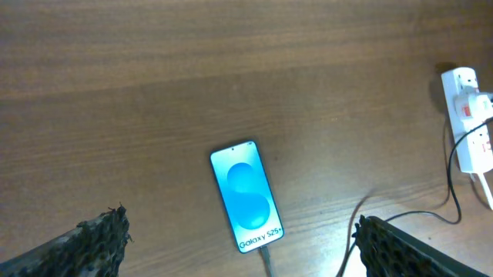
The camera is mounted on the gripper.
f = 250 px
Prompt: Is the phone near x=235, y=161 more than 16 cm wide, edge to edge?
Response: Nope

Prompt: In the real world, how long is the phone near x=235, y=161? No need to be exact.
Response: 16 cm

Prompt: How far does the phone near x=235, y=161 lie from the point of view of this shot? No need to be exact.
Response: 37 cm

